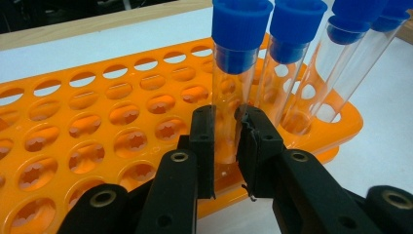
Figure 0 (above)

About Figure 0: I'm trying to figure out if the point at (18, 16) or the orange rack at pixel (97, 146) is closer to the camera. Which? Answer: the orange rack at pixel (97, 146)
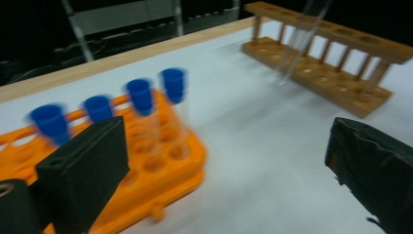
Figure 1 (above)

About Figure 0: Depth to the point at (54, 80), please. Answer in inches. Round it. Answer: approx. 6 inches
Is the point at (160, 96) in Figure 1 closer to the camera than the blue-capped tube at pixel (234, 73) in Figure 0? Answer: nope
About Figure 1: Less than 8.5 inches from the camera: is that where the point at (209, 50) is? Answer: nope
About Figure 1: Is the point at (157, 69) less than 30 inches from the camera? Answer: yep
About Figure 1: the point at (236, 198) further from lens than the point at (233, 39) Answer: nope
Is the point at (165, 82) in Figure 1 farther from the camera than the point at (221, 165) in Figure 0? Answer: yep
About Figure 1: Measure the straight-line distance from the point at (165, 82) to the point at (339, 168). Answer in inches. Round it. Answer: approx. 4 inches
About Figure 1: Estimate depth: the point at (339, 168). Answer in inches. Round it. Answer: approx. 3 inches
